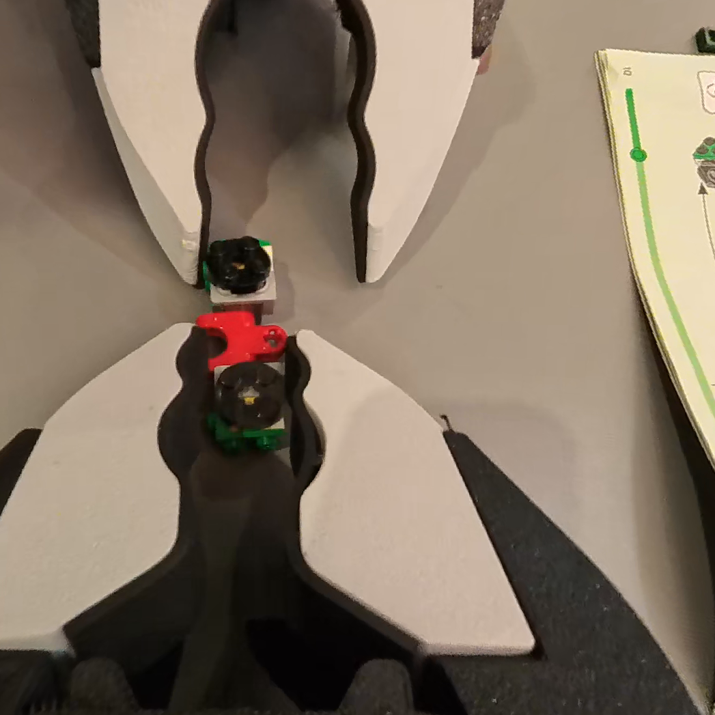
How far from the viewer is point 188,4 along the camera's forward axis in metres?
0.113

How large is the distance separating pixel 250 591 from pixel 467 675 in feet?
0.264

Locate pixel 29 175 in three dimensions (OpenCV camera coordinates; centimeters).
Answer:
(-9.9, -5.5, 14.9)

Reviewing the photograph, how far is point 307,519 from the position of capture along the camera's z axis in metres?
0.077

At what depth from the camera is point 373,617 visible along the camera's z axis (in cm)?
6.6

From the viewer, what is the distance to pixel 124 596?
61mm

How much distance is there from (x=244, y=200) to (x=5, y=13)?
0.105 meters

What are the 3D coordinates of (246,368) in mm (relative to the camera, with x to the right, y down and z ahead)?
(-28, 3, 127)

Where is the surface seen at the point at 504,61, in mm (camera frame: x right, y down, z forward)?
(43, -96, 197)

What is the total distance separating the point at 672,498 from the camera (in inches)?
6.33

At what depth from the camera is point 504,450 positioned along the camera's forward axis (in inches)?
6.11

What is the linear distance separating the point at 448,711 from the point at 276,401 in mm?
75

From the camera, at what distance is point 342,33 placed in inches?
7.43

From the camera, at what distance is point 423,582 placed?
7.2cm

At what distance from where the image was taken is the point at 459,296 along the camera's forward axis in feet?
0.547

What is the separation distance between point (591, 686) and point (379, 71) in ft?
0.388
